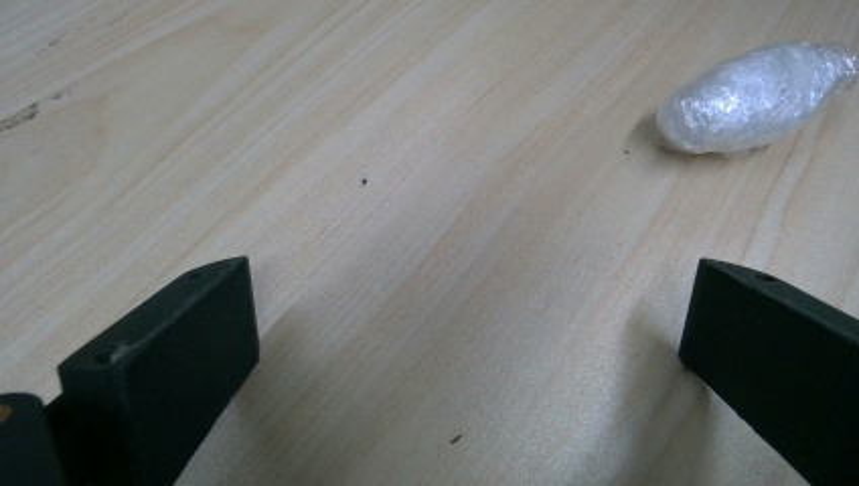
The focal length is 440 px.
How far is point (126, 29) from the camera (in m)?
0.146
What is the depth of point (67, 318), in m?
0.101
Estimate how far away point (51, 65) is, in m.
0.139
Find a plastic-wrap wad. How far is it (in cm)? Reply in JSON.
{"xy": [750, 102], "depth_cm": 10.9}
